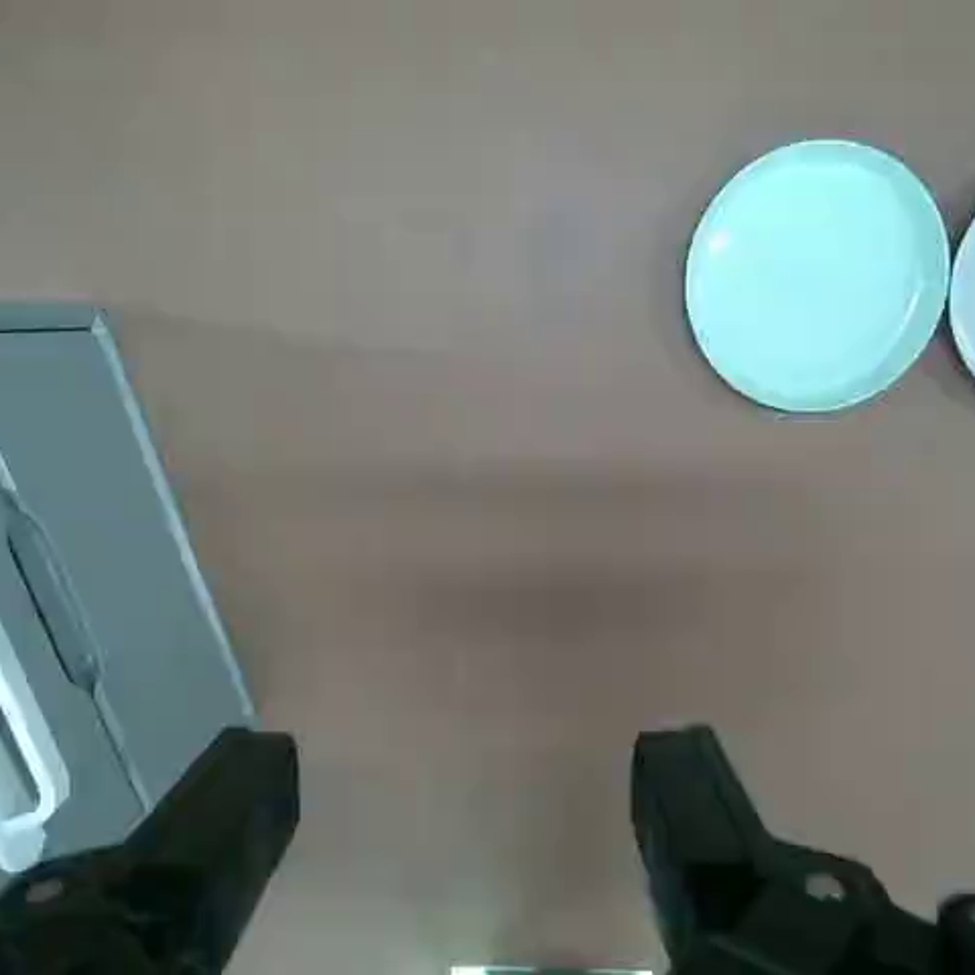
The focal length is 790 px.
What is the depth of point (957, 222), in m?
0.556
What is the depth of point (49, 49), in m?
0.531
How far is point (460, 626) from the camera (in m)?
0.618
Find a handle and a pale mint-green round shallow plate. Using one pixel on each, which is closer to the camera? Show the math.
Handle: pixel (15, 833), depth ≈ 36.8 cm
Pale mint-green round shallow plate: pixel (819, 265), depth ≈ 56.0 cm
Depths: 36.8 < 56.0
Answer: handle
